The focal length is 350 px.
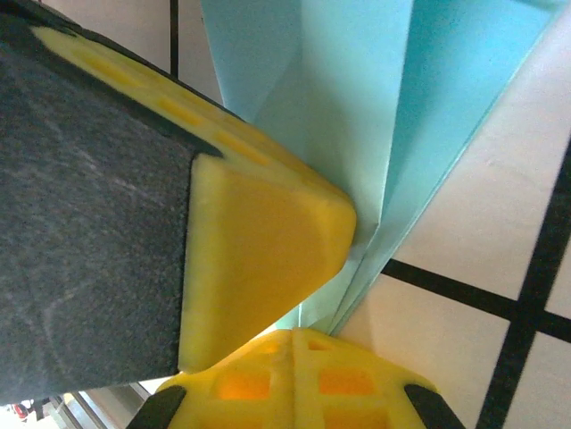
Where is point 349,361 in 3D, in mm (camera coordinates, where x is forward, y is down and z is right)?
(72, 29, 13)

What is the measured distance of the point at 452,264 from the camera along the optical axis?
0.066 metres

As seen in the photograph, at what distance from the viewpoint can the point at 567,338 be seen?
5.6cm

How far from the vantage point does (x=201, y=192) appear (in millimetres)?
45

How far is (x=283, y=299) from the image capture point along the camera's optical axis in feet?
0.209

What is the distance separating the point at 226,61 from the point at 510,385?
0.093 meters

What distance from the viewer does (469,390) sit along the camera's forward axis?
0.068m

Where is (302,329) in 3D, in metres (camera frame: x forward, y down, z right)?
(0.088, 0.028, 0.004)

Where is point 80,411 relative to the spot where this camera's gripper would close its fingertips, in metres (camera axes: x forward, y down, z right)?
(0.135, 0.092, -0.136)

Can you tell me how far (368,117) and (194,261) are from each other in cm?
4.4

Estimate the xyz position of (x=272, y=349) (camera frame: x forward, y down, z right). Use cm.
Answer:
(7.9, 2.9, -0.3)

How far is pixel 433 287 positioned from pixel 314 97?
0.152 feet

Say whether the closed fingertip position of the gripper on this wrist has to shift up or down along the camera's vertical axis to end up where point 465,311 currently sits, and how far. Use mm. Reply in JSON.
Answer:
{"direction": "up", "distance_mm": 17}

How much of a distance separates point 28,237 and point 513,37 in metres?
0.073

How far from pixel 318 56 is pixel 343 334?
0.063m

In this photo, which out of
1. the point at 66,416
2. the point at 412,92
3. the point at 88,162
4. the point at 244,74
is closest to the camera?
the point at 88,162

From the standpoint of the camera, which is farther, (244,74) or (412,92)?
(244,74)

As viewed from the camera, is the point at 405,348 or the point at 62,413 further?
the point at 62,413

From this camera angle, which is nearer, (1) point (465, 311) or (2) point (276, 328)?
(1) point (465, 311)

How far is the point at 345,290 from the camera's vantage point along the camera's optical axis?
0.081 meters

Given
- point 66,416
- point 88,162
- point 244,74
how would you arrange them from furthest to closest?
point 66,416
point 244,74
point 88,162

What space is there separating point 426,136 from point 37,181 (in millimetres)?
60

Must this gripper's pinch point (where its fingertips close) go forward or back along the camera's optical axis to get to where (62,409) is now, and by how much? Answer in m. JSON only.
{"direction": "forward", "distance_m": 0.163}

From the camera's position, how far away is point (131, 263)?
0.047 m

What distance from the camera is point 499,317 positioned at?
6.2cm

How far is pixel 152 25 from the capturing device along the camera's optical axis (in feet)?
0.354

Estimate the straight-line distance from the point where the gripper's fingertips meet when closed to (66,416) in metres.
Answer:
0.250
